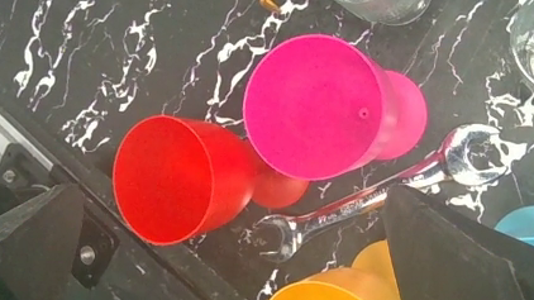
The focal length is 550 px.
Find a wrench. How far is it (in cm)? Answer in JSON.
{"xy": [467, 160], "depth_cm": 42.1}
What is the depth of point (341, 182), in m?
0.472
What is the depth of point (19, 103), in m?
0.667
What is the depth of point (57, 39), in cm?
63.6
